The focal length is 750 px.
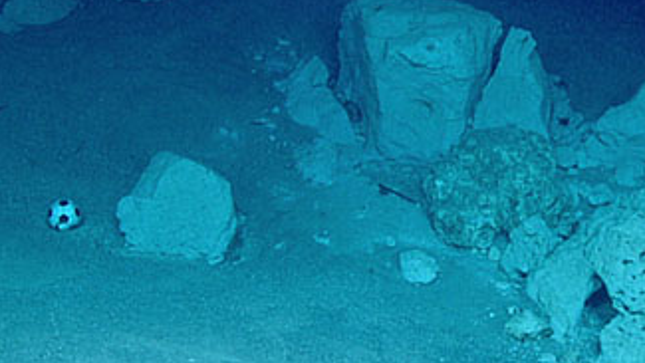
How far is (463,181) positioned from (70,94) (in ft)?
12.7

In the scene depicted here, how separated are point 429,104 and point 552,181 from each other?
1259 millimetres

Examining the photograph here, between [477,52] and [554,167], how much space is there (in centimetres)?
124

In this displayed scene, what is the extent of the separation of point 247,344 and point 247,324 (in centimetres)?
23

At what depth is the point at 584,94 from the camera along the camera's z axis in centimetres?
790

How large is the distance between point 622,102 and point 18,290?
6064 mm

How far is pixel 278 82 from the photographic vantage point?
765cm

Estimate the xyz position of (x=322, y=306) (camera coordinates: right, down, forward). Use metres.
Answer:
(-0.01, 0.82, 5.13)

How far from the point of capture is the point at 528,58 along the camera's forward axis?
690 centimetres

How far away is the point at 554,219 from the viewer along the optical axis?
5.83 metres

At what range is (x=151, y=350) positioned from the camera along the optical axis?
14.5ft

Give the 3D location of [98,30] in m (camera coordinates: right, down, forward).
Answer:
(-2.53, -1.70, 8.23)

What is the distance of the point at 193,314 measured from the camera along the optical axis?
192 inches

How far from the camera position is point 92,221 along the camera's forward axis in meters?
5.76

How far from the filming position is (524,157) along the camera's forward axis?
5.79 m

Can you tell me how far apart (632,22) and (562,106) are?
10.4ft

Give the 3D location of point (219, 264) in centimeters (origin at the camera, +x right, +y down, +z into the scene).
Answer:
(-76, 59, 549)

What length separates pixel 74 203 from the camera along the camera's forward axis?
5.88 metres
